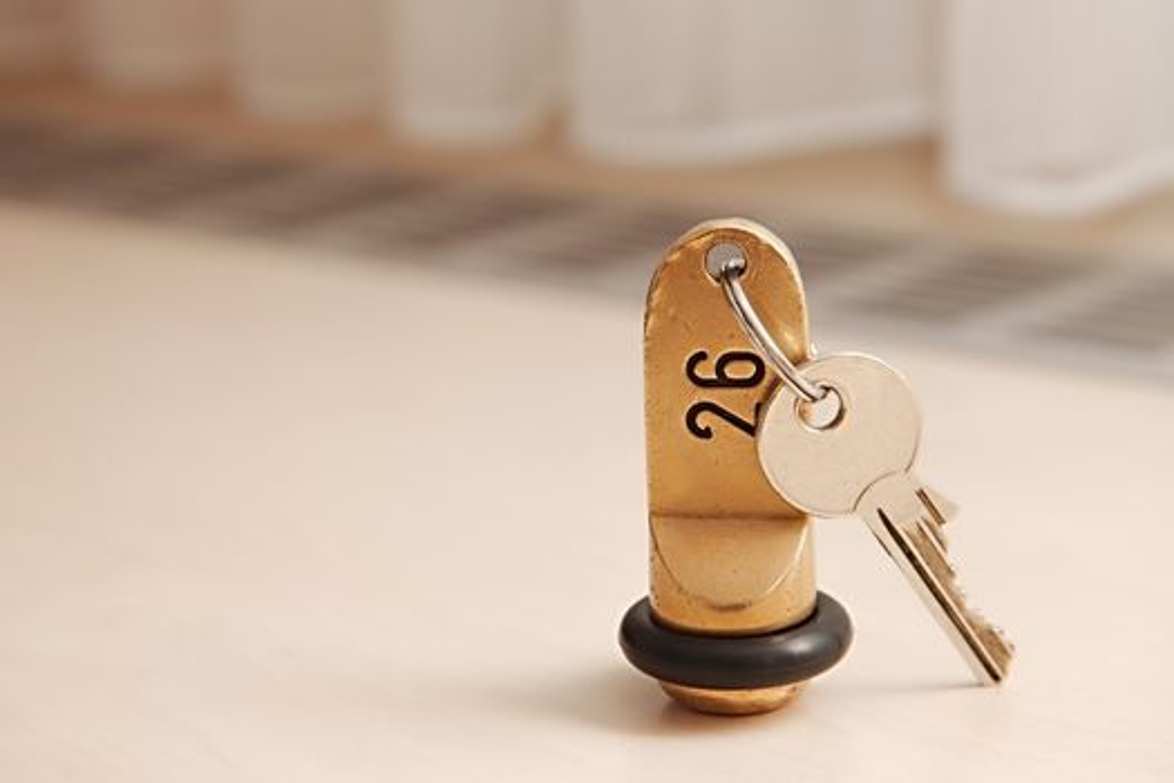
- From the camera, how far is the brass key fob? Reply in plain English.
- Maybe 57.2 cm.
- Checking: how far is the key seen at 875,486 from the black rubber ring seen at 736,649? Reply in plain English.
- Somewhere around 3.6 cm.
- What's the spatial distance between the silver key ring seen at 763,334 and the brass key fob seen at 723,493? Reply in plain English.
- Approximately 3.0 cm.
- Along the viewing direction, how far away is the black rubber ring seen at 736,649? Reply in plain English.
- 57.2 cm, roughly.
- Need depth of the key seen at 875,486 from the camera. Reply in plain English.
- About 57.2 cm.
